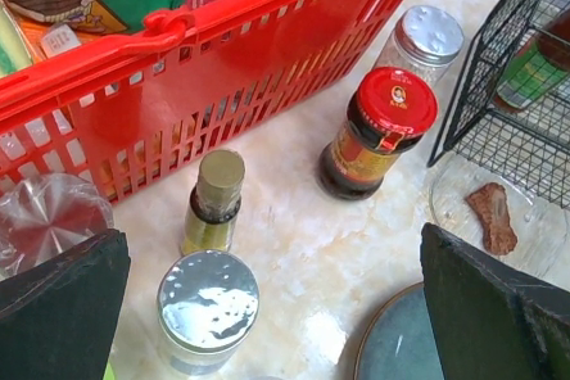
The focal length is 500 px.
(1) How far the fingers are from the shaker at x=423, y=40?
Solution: The fingertips are 13 in from the shaker at x=423, y=40.
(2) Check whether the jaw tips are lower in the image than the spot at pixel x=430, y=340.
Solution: No.
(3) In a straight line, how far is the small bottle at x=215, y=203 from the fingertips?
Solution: 7 in, roughly.
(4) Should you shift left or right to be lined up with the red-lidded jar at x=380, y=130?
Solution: Right, I think.
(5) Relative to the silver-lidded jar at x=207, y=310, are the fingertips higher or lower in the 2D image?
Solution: The fingertips are higher in the 2D image.
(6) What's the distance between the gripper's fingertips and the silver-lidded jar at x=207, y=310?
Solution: Something like 6 in.
